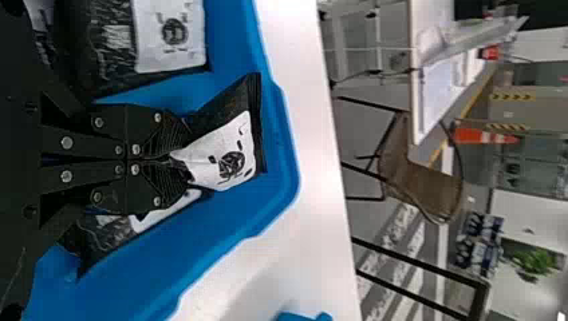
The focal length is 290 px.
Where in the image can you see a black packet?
(231, 154)

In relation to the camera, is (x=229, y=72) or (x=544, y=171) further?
(x=544, y=171)

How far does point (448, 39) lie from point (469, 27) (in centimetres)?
19.9

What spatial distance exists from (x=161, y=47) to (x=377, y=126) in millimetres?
2364

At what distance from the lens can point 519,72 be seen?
7.69 meters

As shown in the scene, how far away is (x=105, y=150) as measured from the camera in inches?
5.01

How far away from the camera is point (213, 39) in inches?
10.31

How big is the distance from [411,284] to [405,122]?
10.863ft

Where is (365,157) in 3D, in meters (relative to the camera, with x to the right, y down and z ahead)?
(0.619, -0.018, 2.228)

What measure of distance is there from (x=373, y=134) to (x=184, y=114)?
225.8 centimetres

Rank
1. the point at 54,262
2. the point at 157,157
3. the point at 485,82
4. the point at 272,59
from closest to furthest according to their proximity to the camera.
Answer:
the point at 157,157, the point at 54,262, the point at 272,59, the point at 485,82

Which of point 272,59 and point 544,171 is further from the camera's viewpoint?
point 544,171

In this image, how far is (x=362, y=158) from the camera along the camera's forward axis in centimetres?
222.8

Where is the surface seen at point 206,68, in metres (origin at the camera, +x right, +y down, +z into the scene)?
(-0.075, -0.088, 0.280)

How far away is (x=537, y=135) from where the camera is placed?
7794 millimetres

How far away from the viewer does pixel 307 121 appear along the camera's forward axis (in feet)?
1.42

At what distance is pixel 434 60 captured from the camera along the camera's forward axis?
89.4 centimetres

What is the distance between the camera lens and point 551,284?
7.56 m
